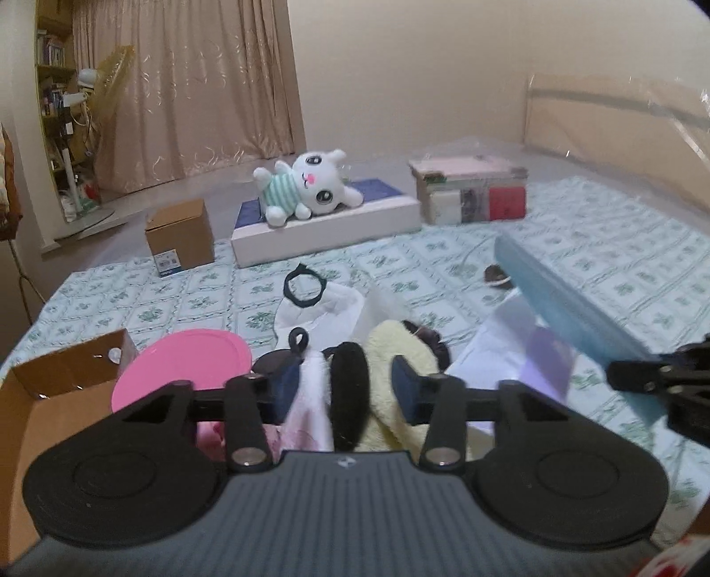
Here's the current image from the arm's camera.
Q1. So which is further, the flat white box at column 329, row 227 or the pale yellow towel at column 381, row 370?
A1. the flat white box

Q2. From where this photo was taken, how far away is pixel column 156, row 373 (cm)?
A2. 16.9 centimeters

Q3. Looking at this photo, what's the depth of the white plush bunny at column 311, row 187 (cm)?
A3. 57.4 centimeters

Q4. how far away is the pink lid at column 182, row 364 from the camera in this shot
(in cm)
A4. 17.5 centimeters

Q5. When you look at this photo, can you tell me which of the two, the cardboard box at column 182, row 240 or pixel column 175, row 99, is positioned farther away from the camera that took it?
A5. pixel column 175, row 99

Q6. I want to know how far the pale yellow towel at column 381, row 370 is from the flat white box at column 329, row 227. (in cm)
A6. 42.6 centimeters

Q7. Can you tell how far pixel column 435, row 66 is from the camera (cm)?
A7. 131.7 centimeters

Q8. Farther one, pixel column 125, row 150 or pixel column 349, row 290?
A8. pixel column 125, row 150

